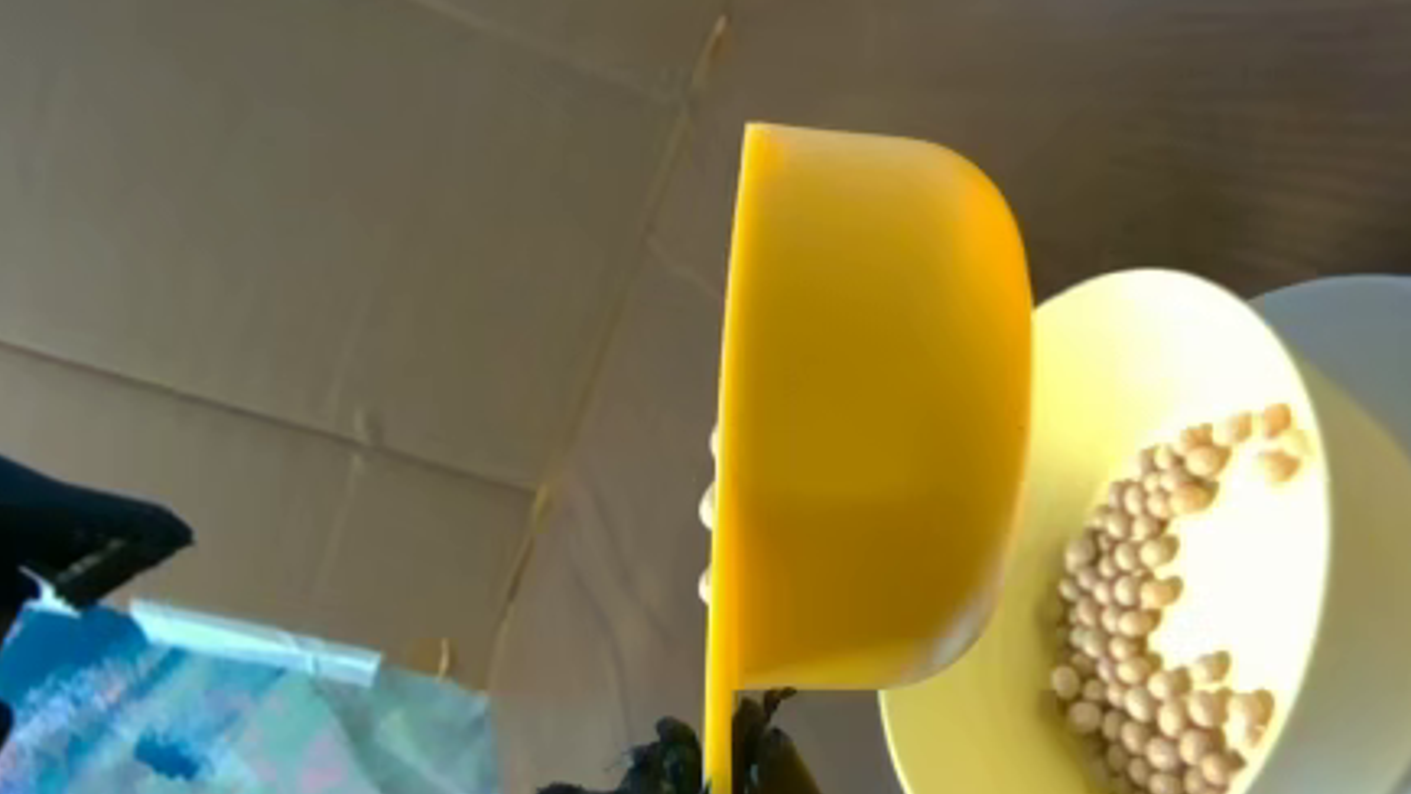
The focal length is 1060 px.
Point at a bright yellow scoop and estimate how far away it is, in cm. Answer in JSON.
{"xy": [876, 340], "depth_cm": 9.5}
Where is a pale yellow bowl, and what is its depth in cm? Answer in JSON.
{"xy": [1318, 571], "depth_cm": 14.7}
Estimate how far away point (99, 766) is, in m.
1.014
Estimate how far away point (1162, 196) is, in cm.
32.9
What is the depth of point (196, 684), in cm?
101.0
